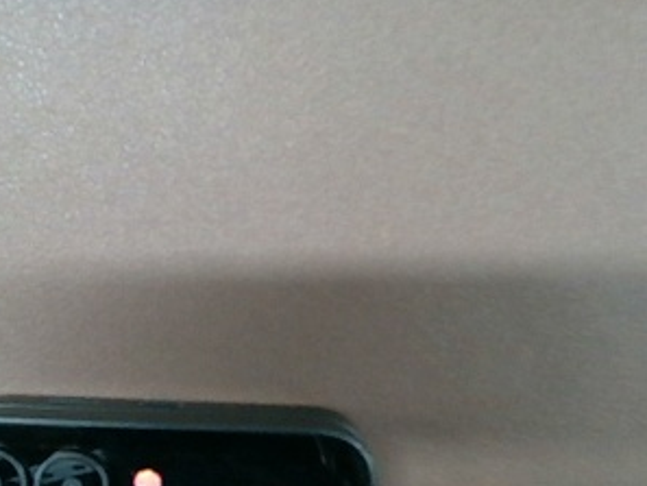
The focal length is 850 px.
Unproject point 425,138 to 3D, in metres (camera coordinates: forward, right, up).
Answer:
(0.146, 0.016, 0.017)

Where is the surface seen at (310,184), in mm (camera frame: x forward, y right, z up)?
(144, -3, 10)

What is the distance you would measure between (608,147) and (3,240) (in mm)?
103

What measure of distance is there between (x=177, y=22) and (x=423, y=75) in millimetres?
41

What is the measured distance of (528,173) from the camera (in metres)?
0.15

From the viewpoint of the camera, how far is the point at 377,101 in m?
0.14

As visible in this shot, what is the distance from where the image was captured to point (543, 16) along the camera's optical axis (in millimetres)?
147

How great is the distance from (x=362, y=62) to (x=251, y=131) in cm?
2.1

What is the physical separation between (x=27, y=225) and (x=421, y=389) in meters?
0.07

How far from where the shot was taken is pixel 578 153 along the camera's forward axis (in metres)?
0.15

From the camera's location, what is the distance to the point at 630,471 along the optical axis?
15.1 centimetres

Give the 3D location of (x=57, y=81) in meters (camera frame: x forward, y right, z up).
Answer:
(0.140, -0.045, 0.027)

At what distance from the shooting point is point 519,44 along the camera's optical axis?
14.7cm

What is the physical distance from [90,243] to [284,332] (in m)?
0.04

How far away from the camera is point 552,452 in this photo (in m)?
0.15

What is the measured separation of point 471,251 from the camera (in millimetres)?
147

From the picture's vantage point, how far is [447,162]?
14.6cm
